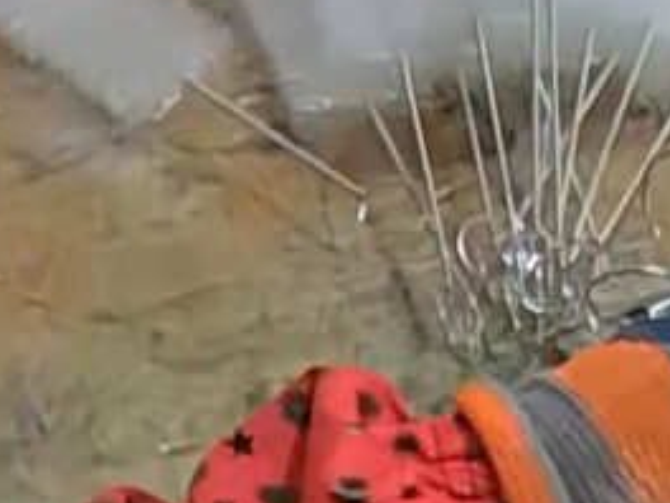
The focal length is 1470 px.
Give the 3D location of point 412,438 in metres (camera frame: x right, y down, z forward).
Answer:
(0.018, 0.042, 0.336)

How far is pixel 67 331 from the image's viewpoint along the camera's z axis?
590mm

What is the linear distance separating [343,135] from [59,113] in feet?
0.450

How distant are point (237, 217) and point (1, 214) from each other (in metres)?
0.097

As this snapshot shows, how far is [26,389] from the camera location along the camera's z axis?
1.827ft

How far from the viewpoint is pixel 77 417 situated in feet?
1.811

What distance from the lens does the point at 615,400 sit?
34.0 centimetres

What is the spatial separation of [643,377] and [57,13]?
48.3 centimetres

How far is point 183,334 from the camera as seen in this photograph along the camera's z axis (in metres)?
0.581

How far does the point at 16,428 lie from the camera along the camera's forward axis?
21.96 inches

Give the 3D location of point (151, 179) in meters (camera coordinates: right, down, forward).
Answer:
(-0.079, -0.032, 0.656)

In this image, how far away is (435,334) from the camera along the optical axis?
1.849 ft

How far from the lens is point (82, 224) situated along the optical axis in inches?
24.98

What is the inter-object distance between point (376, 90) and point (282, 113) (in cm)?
6.0

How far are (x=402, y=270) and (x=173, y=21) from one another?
185mm

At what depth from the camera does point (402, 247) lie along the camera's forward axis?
0.602 m

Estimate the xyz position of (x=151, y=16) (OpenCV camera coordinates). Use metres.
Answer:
(-0.086, -0.111, 0.707)

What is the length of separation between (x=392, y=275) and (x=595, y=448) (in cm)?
26.9
